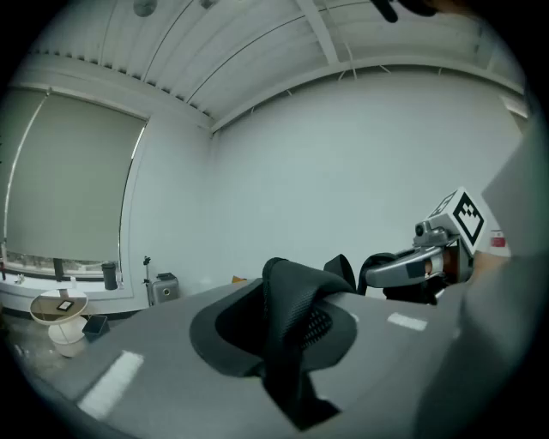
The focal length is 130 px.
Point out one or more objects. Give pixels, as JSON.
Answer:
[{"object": "black mesh strap", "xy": [296, 296]}]

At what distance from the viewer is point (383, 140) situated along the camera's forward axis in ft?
2.439

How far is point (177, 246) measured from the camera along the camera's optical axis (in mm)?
1471

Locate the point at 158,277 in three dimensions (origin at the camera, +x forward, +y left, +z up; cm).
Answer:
(112.5, 134.0, -68.8)

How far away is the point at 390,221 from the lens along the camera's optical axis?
702mm

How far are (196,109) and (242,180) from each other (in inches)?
62.43

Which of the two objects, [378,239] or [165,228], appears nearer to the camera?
[378,239]

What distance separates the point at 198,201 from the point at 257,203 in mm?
1068

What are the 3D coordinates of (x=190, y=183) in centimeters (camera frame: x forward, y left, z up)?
(165.8, 120.4, 51.3)

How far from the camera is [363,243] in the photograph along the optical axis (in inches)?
31.00

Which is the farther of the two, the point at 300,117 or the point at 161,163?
the point at 161,163

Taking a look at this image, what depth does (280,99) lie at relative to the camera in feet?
4.315

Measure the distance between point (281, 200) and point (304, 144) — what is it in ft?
1.878

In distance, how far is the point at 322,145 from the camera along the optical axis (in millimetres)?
1008

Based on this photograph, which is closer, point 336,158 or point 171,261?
point 336,158

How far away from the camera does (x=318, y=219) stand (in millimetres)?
972

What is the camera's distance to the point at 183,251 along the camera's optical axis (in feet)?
5.023

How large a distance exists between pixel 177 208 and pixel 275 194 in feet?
4.428
